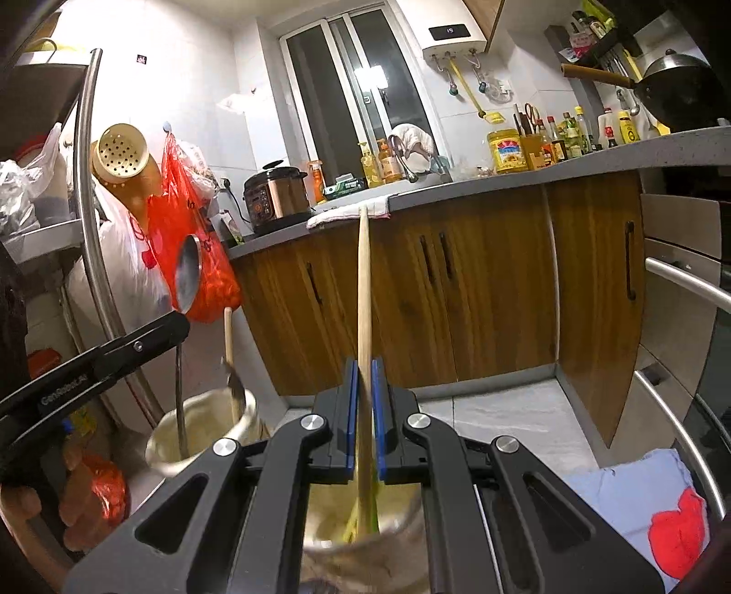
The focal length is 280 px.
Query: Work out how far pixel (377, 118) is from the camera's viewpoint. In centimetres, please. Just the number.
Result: 139.3
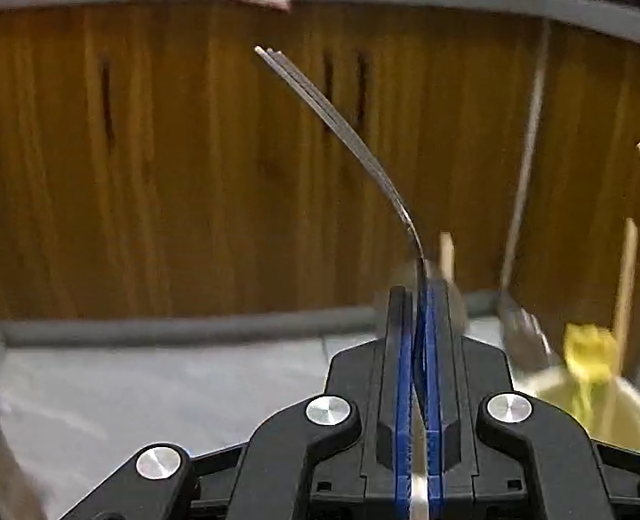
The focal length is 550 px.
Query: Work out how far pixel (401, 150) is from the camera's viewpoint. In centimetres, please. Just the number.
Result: 104.5
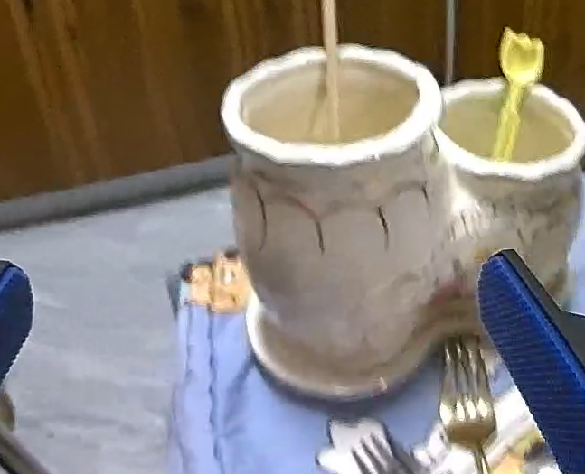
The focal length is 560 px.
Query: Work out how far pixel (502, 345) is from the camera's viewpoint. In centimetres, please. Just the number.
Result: 10.9
